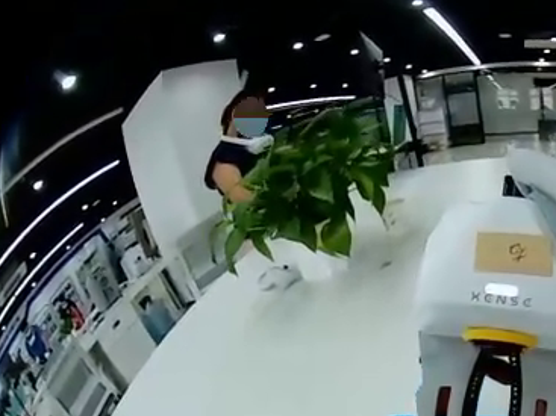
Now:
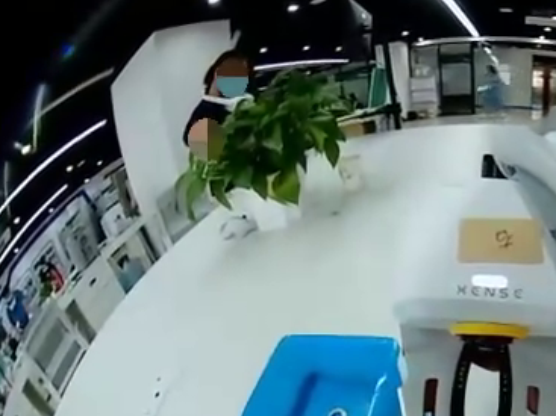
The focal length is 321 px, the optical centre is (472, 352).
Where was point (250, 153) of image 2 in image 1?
[291, 200]
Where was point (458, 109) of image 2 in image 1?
[468, 139]
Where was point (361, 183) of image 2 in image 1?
[406, 229]
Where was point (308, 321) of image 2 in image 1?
[392, 390]
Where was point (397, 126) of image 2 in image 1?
[420, 163]
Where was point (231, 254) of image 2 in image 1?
[273, 306]
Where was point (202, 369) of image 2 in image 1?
out of view
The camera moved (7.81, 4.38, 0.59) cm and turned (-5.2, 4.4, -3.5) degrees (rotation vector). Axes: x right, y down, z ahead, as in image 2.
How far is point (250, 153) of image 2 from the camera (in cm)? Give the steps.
Match in image 1: (291, 200)
Lens distortion: too large to triangulate
Depth by eye ≈ 38.4 cm
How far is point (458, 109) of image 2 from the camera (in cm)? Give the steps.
Match in image 1: (468, 139)
Lens distortion: too large to triangulate
Depth by eye ≈ 503.3 cm
